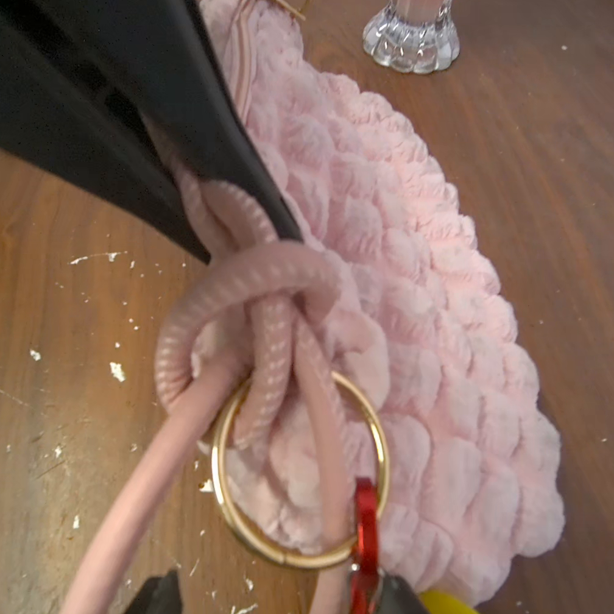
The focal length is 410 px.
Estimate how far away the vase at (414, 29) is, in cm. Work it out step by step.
Real size ≈ 9.1 cm
Edges: (363, 29), (455, 29)
Apparent size = 455 - 363 = 92 px
Depth = focal length × real size / apparent size = 410 × 9.1 / 92 = 40.6 cm
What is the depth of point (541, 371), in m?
0.25
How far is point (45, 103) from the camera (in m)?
0.07
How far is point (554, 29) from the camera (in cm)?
49.4
